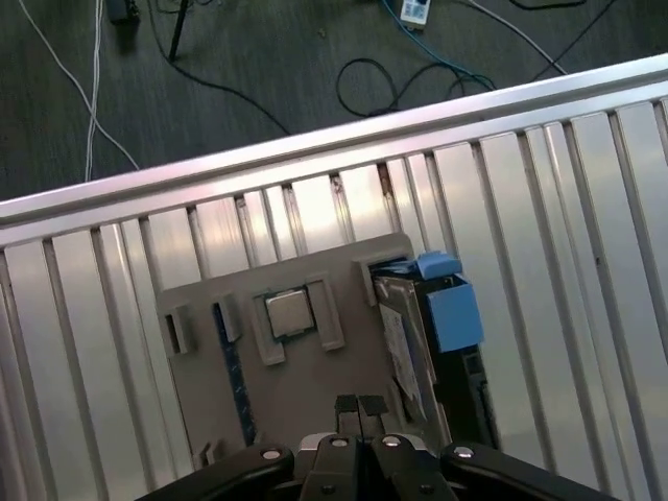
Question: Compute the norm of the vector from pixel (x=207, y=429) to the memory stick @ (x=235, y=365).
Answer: 6.1 cm.

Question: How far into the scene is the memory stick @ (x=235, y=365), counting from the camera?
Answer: 31.5 cm.

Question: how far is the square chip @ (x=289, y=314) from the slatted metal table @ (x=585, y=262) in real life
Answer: 24.8 cm.

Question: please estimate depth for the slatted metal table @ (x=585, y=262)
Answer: 34.3 cm.

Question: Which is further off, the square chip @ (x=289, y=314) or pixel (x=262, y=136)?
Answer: Pixel (x=262, y=136).

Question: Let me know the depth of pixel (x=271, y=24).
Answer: 119.3 cm.

